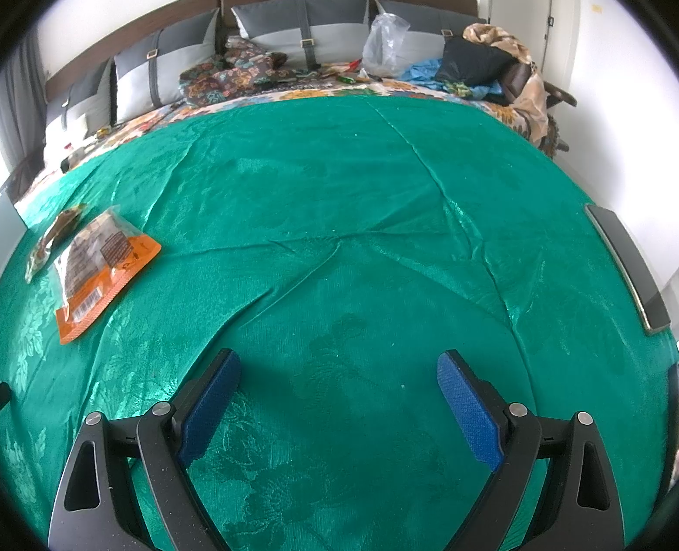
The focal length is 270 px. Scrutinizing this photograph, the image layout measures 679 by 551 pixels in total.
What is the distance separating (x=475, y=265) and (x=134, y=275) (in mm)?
219

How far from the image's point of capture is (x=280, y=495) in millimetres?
76

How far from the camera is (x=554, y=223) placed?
0.571ft

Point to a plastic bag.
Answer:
(386, 40)

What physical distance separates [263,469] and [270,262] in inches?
4.17

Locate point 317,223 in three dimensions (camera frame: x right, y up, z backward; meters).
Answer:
(-0.014, 0.033, -0.166)

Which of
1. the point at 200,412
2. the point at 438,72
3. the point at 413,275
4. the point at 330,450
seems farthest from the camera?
the point at 438,72

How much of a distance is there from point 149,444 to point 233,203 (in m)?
0.170

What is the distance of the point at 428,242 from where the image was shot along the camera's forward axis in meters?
0.155

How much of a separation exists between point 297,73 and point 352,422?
915 millimetres

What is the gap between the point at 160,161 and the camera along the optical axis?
0.251m

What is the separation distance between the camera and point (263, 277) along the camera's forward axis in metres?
0.140

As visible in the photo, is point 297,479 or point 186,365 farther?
point 186,365

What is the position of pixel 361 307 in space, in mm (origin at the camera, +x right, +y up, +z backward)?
(10, -16, -129)

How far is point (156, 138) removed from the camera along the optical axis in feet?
1.037

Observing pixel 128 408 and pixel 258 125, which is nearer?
pixel 128 408

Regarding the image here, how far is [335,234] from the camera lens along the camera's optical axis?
0.523ft

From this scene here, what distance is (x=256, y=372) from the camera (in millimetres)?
108
